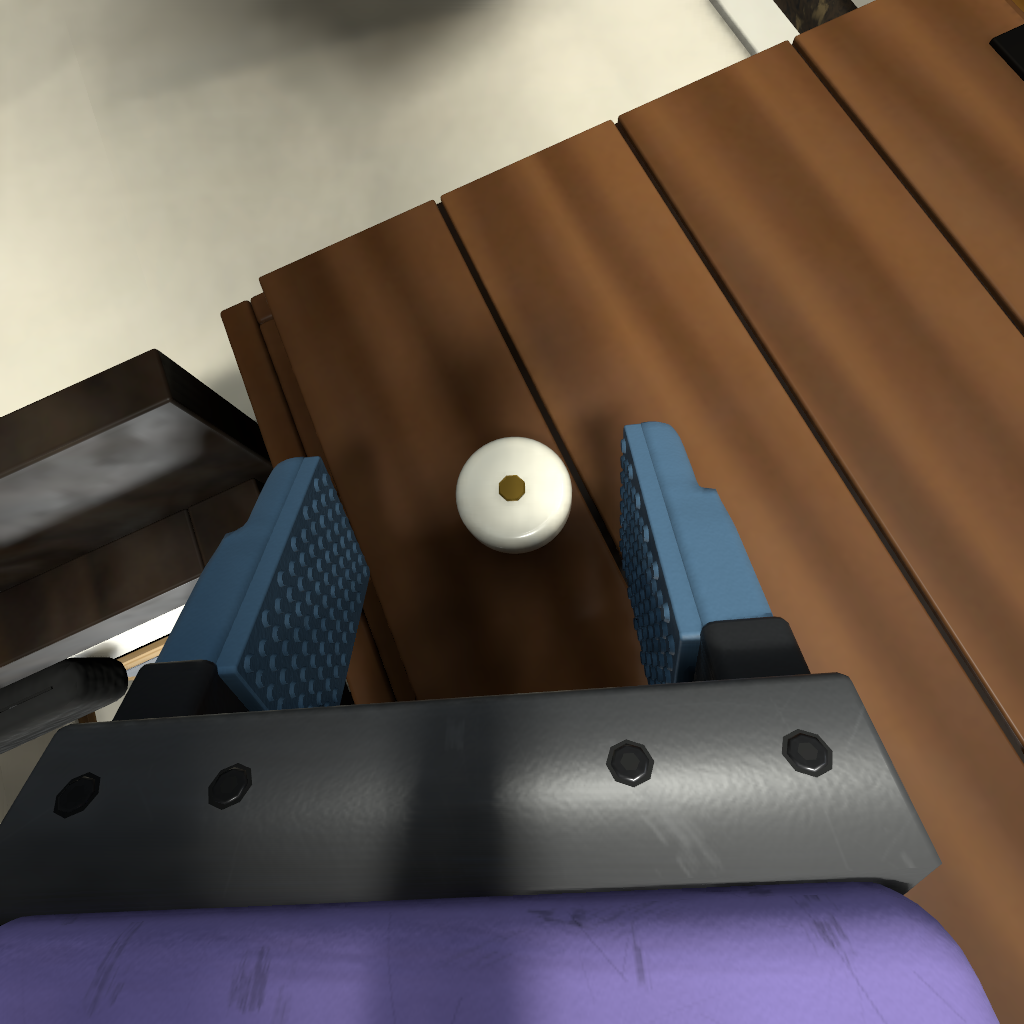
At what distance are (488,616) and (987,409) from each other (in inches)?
6.87

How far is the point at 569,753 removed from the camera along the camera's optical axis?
0.061 m

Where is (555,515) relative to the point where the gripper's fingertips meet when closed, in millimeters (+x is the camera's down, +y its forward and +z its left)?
(2, 29, -19)

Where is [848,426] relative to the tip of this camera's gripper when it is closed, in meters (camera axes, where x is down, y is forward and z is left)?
(-0.027, 0.057, -0.117)

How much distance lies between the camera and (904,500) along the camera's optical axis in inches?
7.12

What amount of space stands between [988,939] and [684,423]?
0.164 m

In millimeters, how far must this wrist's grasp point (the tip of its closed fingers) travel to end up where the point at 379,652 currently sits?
96

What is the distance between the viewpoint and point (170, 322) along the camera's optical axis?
0.424 m

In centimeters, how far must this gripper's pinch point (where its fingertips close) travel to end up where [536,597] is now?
6.3

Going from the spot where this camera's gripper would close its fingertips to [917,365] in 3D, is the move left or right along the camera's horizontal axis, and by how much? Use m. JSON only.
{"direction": "right", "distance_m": 0.142}

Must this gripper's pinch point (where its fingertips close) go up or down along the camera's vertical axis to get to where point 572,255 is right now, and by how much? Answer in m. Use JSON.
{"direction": "up", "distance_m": 0.094}

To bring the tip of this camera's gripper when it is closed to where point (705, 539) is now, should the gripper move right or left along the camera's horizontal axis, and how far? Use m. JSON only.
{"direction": "right", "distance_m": 0.037}

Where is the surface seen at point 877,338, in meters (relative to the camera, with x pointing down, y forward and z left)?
(-0.059, 0.195, -0.124)

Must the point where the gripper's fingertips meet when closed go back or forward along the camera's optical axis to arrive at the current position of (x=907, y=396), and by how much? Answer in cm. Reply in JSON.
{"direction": "forward", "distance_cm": 5.8}

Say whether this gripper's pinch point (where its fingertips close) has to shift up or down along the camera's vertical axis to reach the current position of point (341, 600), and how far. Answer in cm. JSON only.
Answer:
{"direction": "down", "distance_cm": 2.0}

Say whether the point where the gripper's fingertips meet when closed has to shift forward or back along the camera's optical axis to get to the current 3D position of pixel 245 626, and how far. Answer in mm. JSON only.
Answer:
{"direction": "back", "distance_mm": 43}

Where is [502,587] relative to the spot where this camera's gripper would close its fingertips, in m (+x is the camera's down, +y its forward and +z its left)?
(0.026, 0.056, -0.004)

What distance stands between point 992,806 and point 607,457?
146mm

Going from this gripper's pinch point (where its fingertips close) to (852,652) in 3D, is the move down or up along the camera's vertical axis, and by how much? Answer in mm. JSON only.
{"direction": "down", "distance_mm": 43}

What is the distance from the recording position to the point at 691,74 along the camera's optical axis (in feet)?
1.418
